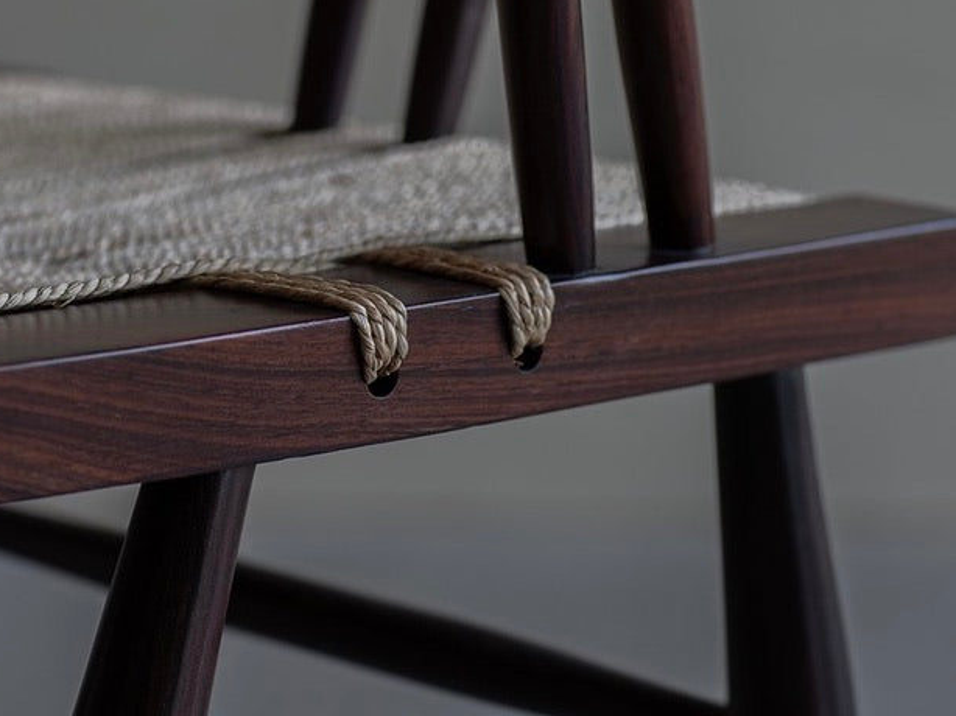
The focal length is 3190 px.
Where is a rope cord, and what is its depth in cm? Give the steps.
Position in the image: (338, 296)
Opposite edges: (198, 273), (408, 341)
Size in pixels = √((408 − 198)² + (341 − 273)²) = 221 px
Real size ≈ 6.3 cm
Depth = focal length × real size ÷ size in pixels = 3190 × 6.3 ÷ 221 = 90.9 cm
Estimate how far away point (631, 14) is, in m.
0.996
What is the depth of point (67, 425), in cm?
84.7
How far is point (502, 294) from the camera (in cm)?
94.1
